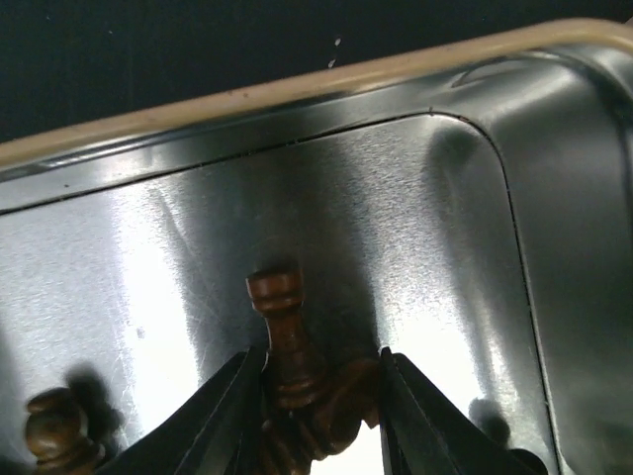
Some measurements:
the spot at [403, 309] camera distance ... 10.5 centimetres
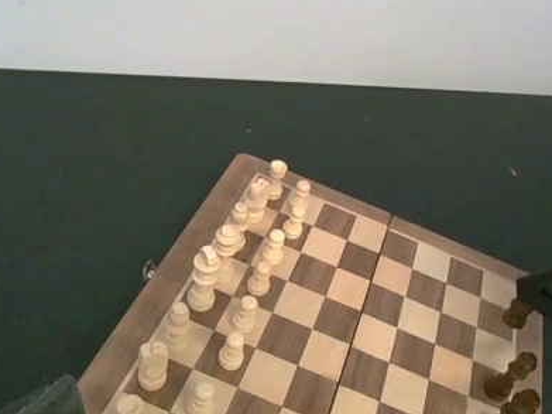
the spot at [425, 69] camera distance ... 71.3 centimetres
